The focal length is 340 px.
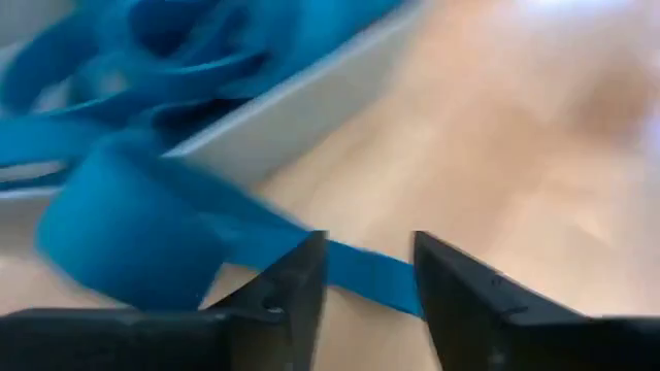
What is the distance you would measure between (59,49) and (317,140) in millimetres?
113

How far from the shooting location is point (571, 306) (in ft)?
0.47

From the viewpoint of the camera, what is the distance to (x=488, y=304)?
0.203ft

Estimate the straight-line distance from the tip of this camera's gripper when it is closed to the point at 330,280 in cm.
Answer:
2.8

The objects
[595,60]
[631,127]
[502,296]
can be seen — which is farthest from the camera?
[595,60]

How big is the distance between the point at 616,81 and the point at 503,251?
15.5 centimetres

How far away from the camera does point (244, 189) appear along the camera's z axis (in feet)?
0.45

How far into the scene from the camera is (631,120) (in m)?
0.20

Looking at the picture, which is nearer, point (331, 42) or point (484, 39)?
point (331, 42)

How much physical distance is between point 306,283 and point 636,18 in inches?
12.57

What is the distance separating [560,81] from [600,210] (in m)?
0.08

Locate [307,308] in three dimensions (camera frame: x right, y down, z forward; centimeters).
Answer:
(-0.6, 2.8, 7.9)

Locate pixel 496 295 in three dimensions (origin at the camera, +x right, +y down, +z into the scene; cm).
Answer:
(3.2, 2.1, 6.5)

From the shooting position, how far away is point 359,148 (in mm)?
158

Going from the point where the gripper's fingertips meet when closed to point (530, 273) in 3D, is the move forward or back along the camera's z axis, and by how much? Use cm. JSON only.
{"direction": "forward", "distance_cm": 3.6}

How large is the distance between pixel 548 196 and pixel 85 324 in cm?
18.7

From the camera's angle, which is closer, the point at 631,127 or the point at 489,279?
the point at 489,279

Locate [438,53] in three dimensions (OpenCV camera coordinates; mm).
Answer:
(62, -80, 194)

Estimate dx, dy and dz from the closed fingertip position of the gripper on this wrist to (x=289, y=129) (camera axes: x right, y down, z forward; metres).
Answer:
(-0.026, -0.041, 0.012)

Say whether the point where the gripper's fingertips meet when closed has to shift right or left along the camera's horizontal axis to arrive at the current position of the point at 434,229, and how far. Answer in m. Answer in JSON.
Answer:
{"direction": "right", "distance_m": 0.035}

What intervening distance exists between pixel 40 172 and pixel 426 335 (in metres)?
0.13

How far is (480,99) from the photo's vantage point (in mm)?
185

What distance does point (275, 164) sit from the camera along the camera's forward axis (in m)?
0.14

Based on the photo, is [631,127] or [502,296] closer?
[502,296]

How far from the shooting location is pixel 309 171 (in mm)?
148

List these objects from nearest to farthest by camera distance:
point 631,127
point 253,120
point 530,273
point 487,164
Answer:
point 253,120 < point 530,273 < point 487,164 < point 631,127

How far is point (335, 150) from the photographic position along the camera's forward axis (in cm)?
15.5
